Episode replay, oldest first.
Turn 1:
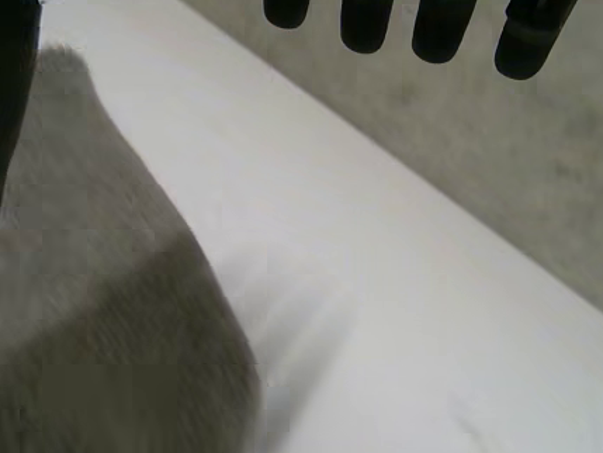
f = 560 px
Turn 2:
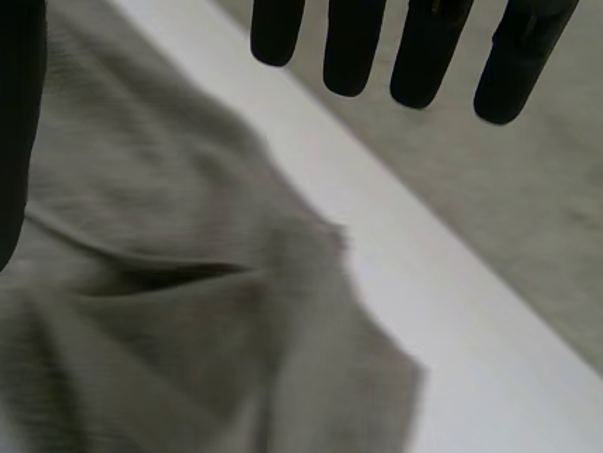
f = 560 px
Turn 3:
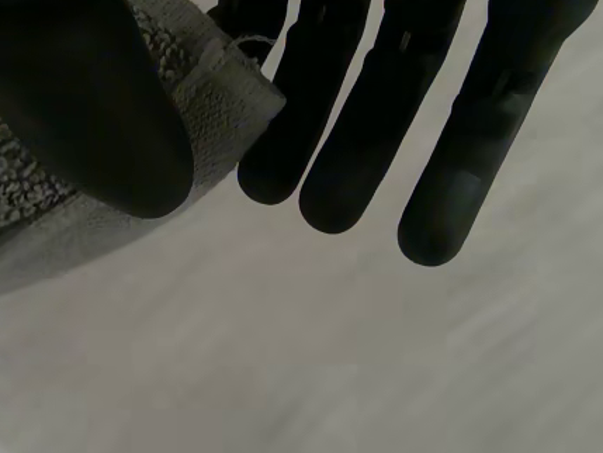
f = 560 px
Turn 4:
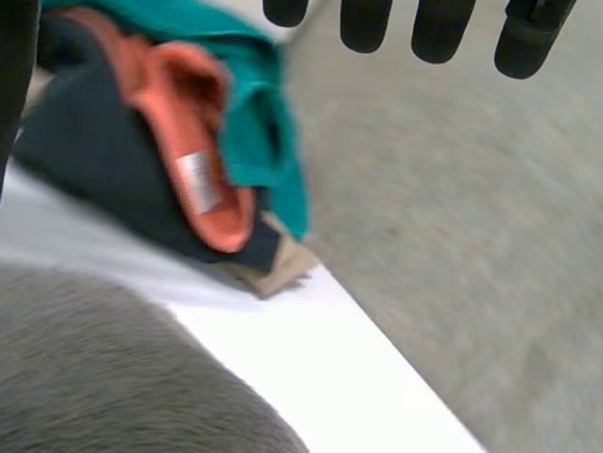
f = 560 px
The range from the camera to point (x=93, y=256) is 38.3 centimeters.
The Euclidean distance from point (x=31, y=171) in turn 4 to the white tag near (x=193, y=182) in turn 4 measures 12.9 centimeters.
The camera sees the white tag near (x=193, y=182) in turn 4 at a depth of 47.3 centimeters.
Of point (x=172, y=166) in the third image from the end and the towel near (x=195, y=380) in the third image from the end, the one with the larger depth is point (x=172, y=166) in the third image from the end.
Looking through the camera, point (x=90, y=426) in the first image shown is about 23.2 centimeters away.
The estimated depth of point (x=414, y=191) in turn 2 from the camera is 67.4 centimeters.
